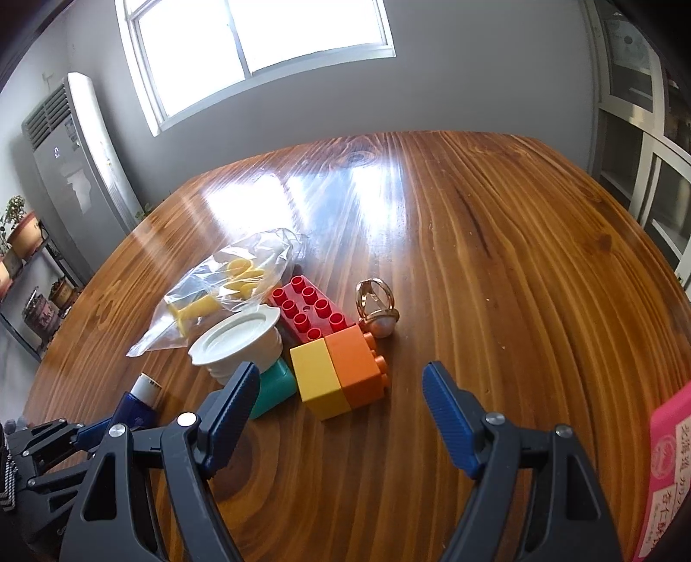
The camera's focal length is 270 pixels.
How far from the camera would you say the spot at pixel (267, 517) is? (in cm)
9.9
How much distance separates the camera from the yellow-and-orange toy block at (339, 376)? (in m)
0.118
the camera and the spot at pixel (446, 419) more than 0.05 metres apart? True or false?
true
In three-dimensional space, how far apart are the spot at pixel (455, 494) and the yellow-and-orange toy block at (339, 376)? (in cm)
8.5
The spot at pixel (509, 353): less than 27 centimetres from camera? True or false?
true
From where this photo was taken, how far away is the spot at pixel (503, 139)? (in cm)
42.0
